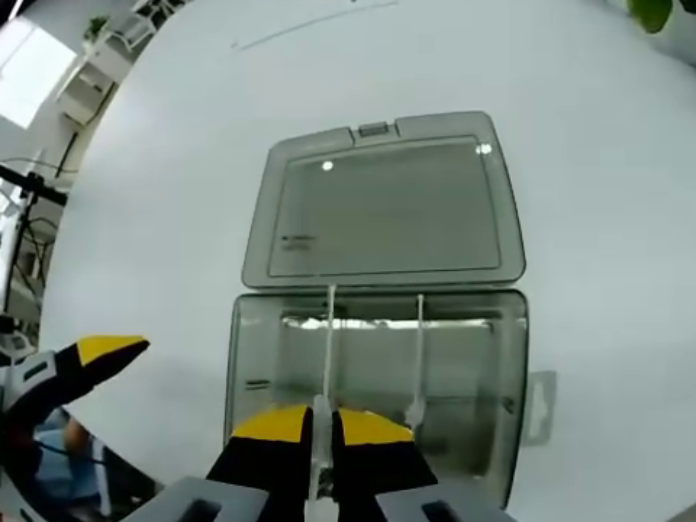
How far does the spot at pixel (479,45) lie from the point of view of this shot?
Approx. 9.0 inches.
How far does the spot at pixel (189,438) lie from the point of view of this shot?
Approx. 8.2 inches.
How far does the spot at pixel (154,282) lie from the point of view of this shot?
Approx. 10.8 inches.
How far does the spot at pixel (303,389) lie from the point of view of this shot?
Approx. 7.5 inches.
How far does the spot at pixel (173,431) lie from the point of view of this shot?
Approx. 8.5 inches.
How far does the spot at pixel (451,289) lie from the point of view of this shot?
Approx. 5.7 inches.
